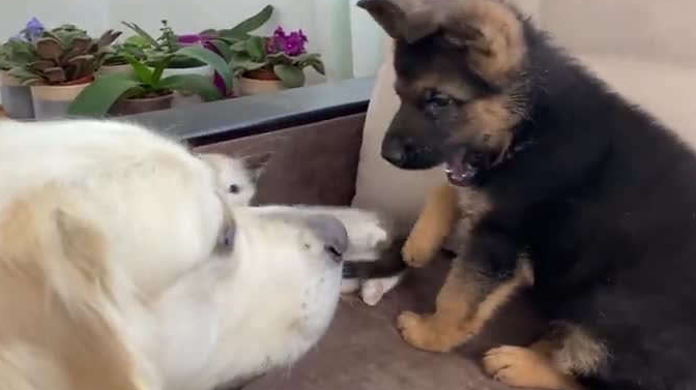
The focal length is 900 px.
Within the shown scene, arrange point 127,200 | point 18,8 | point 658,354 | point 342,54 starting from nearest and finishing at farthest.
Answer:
point 127,200 < point 658,354 < point 342,54 < point 18,8

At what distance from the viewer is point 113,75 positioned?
2441 millimetres

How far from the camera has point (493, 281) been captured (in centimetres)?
135

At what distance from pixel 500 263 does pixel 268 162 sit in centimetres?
50

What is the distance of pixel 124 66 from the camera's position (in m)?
2.75

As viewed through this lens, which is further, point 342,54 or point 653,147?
point 342,54

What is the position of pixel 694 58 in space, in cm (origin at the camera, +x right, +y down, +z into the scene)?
(53, -21, 138)

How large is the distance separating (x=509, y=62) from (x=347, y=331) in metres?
0.49

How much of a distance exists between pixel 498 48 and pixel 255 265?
0.49m

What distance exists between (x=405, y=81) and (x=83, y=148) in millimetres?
607

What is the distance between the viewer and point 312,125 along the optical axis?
1.71m

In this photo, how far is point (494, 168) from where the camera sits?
53.5 inches

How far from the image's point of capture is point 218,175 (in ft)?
4.34

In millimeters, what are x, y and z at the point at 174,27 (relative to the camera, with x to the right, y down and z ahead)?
(-652, -631, 3423)

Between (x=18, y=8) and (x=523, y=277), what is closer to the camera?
(x=523, y=277)

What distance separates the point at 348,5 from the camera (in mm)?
2409

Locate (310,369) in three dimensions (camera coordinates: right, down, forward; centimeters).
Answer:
(-5, 25, 131)

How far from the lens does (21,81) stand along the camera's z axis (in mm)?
2661

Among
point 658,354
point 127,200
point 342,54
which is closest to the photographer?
point 127,200

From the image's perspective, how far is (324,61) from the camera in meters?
2.51

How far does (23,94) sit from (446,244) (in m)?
1.65

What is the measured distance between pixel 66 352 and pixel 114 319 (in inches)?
1.8

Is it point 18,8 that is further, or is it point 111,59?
point 18,8
